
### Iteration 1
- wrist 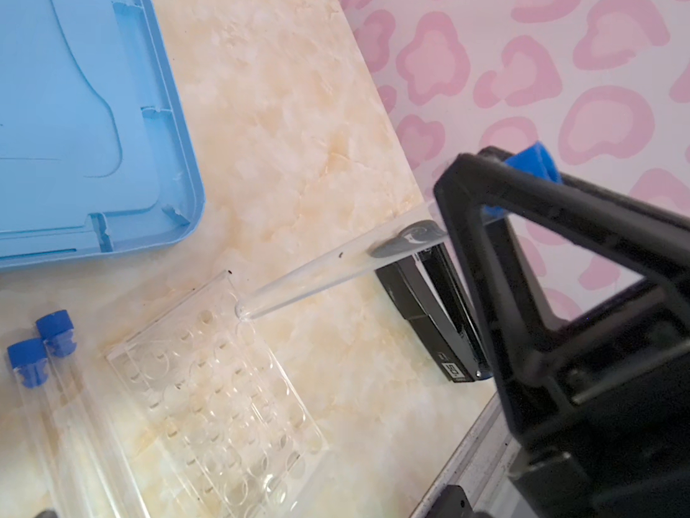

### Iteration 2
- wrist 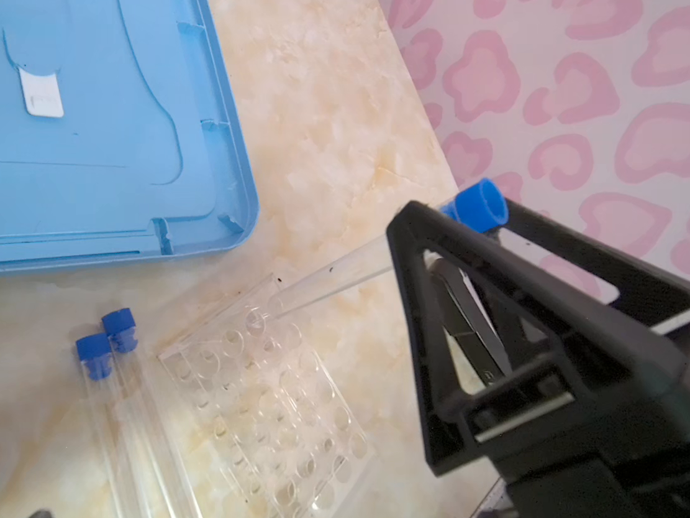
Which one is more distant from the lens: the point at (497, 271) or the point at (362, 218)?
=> The point at (362, 218)
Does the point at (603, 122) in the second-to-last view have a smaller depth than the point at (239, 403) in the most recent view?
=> No
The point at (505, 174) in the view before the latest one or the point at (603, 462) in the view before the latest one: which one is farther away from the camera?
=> The point at (505, 174) in the view before the latest one
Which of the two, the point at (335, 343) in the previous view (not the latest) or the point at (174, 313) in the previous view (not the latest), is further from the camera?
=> The point at (335, 343) in the previous view (not the latest)
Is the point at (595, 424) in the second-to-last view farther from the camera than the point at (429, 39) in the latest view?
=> No
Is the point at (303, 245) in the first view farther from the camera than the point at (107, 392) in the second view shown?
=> Yes
